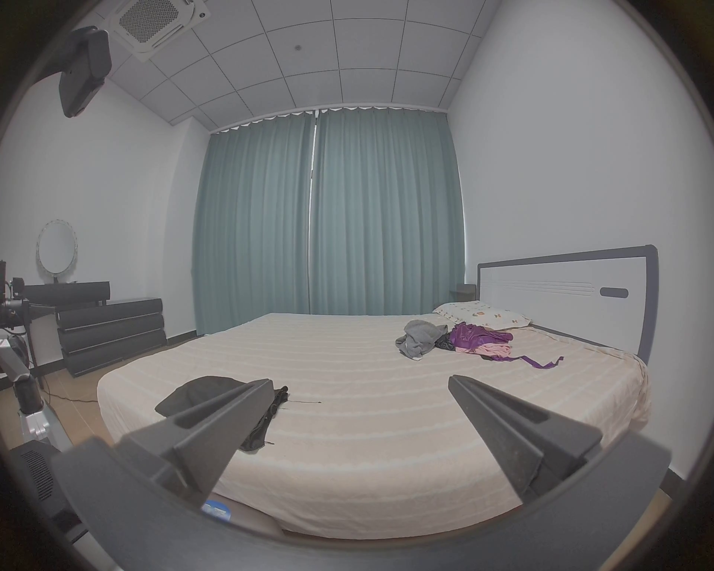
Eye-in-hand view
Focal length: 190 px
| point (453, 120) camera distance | 5.7 feet |
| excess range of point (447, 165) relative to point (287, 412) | 4.8 feet |
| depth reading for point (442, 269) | 6.5 feet |
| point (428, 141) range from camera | 6.1 feet |
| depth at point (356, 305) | 6.6 feet |
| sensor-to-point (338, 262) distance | 6.5 feet |
